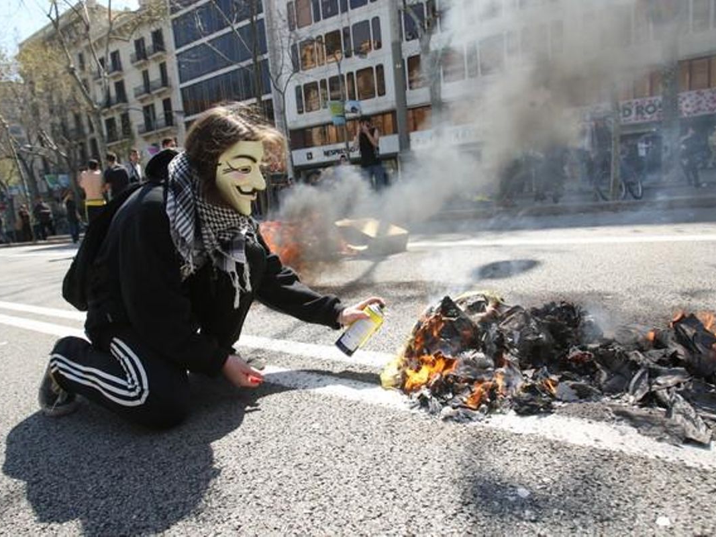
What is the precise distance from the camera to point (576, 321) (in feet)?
9.15

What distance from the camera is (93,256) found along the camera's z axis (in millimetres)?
2516

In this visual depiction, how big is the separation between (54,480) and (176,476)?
0.50m

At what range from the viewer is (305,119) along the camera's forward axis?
34.8m

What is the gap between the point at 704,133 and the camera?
13.8m

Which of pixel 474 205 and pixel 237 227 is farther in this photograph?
pixel 474 205

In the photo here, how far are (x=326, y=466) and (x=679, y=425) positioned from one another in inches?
48.7

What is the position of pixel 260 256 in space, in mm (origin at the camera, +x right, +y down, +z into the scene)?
(-476, -61, 2689)

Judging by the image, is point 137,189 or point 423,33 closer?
point 137,189

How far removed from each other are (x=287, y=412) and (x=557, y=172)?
9.45 metres

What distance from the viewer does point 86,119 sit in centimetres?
5025

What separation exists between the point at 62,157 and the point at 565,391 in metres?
25.4

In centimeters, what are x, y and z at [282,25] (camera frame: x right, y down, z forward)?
(-295, -942, 2135)

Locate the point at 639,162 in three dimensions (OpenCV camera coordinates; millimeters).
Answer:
(5860, -2198, 11529)

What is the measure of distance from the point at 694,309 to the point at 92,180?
9274 millimetres

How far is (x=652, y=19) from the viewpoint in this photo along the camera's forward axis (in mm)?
6250

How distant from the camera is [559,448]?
1892mm

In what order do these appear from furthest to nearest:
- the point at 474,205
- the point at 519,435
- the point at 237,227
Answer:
the point at 474,205, the point at 237,227, the point at 519,435

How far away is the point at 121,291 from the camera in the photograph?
2.40m

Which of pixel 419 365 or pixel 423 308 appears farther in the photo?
pixel 423 308

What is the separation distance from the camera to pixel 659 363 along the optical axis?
91.8 inches

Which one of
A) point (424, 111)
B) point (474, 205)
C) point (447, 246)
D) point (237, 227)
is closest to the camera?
point (237, 227)

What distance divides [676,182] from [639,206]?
403cm
